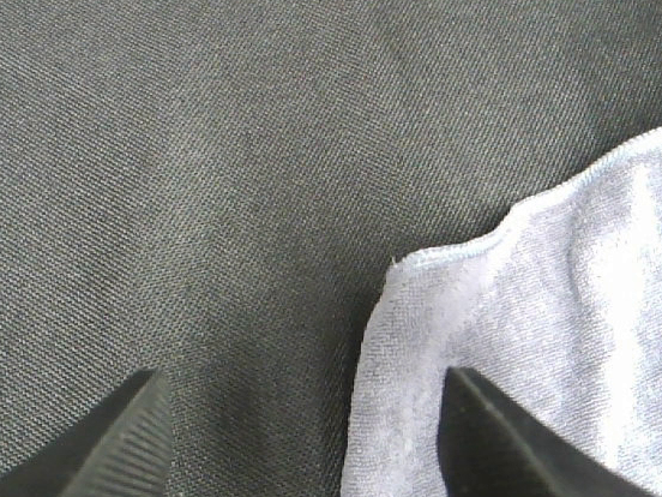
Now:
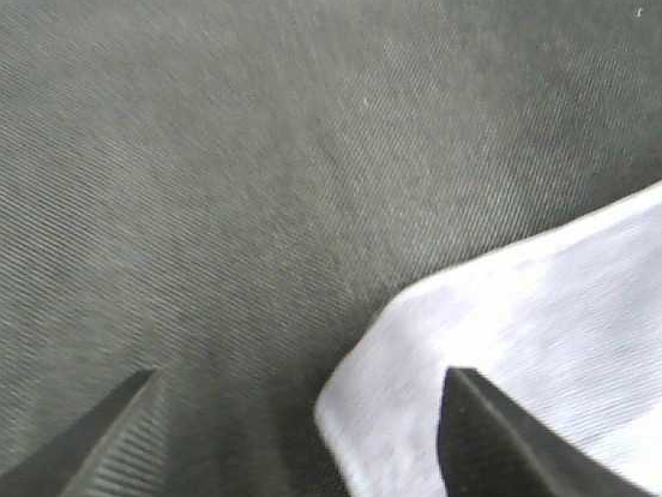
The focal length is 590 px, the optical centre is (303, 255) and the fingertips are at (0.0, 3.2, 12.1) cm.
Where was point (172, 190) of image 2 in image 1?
[241, 85]
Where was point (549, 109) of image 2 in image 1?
[626, 4]
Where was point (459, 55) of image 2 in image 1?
out of view
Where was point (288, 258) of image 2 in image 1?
[354, 155]
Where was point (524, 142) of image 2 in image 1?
[596, 39]
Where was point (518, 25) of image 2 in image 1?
out of view
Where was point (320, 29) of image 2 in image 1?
out of view
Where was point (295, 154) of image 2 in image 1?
[361, 49]
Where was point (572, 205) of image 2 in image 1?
[640, 106]
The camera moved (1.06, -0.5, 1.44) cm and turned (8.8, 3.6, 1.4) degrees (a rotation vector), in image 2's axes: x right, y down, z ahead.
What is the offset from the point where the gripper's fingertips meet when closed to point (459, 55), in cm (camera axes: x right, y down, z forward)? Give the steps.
Same point in image 1: out of view, so can't triangulate
Depth ≈ 27.8 cm
Right of the camera = (x - centre x) * depth / focal length = (459 - 303) * 27.8 / 590 = 7.4 cm
Down from the camera = (y - centre y) * depth / focal length = (55 - 255) * 27.8 / 590 = -9.4 cm
From the fingertips = (right, down, depth) - fingertips = (7.4, -9.4, 27.8) - (0.0, 3.2, 12.1) = (7.4, -12.6, 15.7) cm
Would closing now pinch that exact spot? no
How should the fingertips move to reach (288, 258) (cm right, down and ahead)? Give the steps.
Same point in image 1: (354, 155)
Lens distortion: small
Without the rotation = (354, 155) rotated by (-8.8, -3.6, -1.4) degrees = (315, 246)
Shift in x = 315 - 288 = 27 px
Pixels from centre = 315 - 303 = 12 px
Depth = (focal length * move right - pixels from centre * move ahead) / shift = (590 * 1.06 - 12 * 1.44) / 27 = (625.4 - 17.28) / 27 = 608.12 / 27 = 22.5 cm
Right of the camera = (x - centre x) * depth / focal length = (288 - 303) * 22.5 / 590 = -0.6 cm
Down from the camera = (y - centre y) * depth / focal length = (258 - 255) * 22.5 / 590 = 0.1 cm
From the fingertips = (right, down, depth) - fingertips = (-0.6, 0.1, 22.5) - (0.0, 3.2, 12.1) = (-0.6, -3.1, 10.4) cm
Would closing now pinch that exact spot? no
